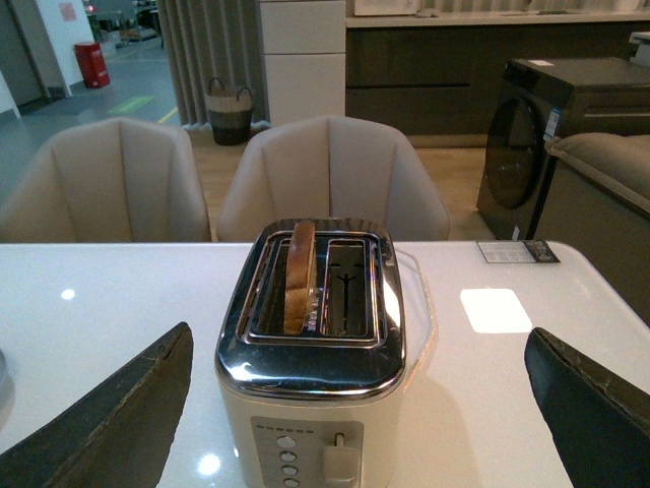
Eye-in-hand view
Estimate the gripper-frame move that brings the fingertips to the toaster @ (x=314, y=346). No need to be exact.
In the end effector's own frame, reaching the toaster @ (x=314, y=346) takes a move of 2 cm to the left, 15 cm down and 15 cm forward.
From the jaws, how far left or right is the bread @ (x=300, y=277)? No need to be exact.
I need to move sideways to line up with the bread @ (x=300, y=277), and the move is 3 cm to the left.
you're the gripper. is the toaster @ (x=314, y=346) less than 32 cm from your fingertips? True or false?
True.
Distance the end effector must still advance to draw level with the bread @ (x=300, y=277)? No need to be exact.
Looking down the gripper's axis, the fingertips are behind the bread @ (x=300, y=277) by 21 cm.
